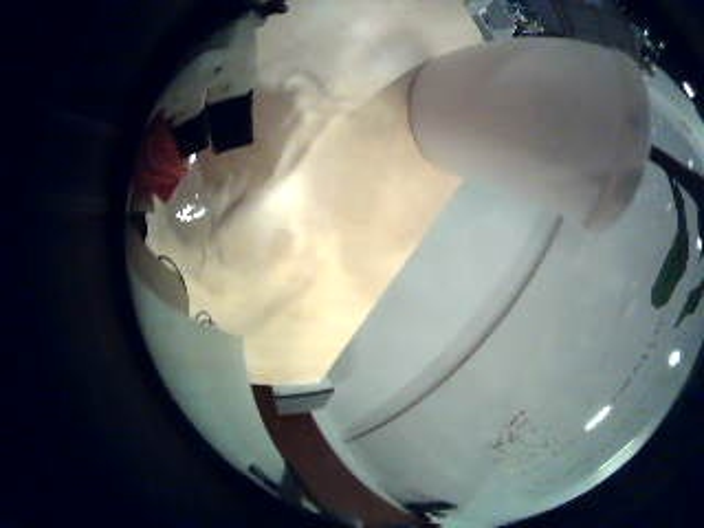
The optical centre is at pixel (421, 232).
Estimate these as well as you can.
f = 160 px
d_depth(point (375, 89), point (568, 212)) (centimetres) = 2.3
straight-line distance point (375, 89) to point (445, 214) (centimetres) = 68.2
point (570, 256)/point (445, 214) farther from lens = point (445, 214)
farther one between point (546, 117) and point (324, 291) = point (324, 291)
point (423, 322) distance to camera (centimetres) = 67.5
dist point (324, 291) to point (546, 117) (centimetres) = 28.2
